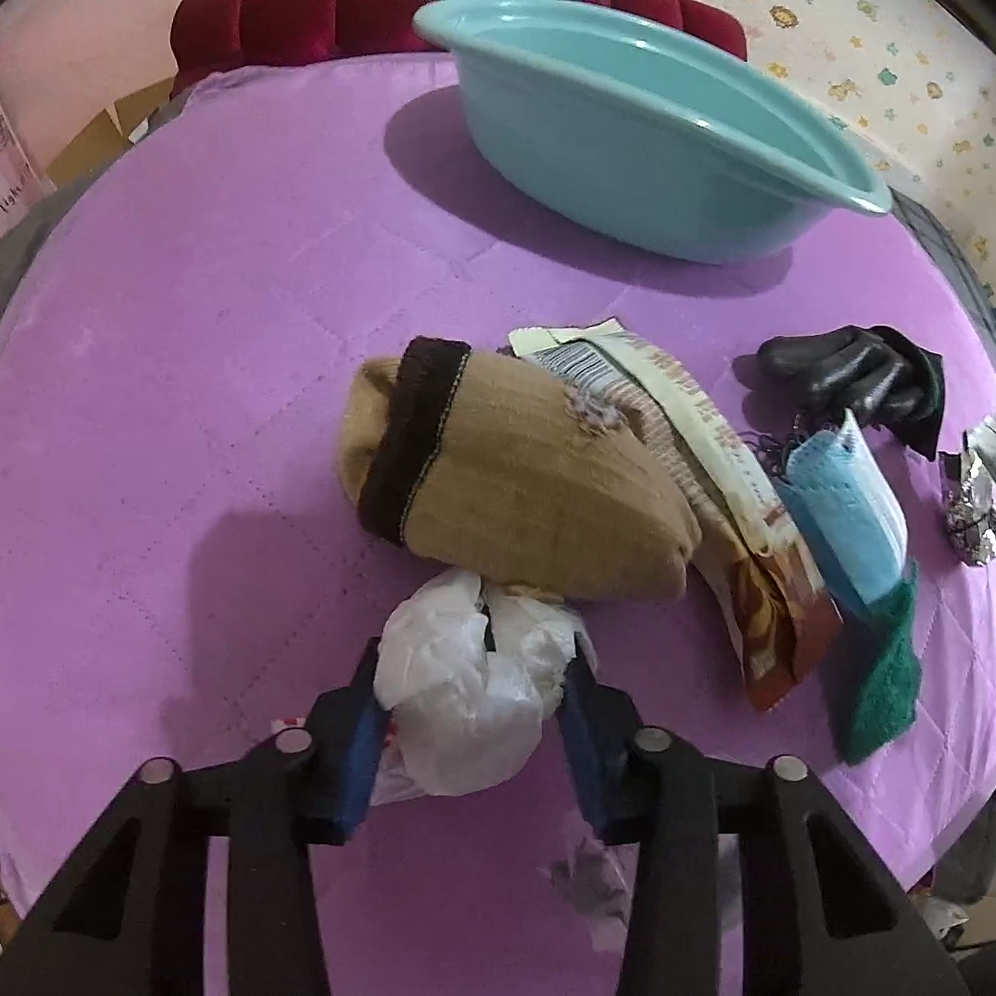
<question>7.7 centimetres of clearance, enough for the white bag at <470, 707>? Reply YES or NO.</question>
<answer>YES.</answer>
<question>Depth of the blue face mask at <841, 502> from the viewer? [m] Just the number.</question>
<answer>0.123</answer>
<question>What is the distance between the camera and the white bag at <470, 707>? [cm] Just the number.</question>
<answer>9.1</answer>
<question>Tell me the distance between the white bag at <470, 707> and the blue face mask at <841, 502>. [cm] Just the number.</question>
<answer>13.8</answer>
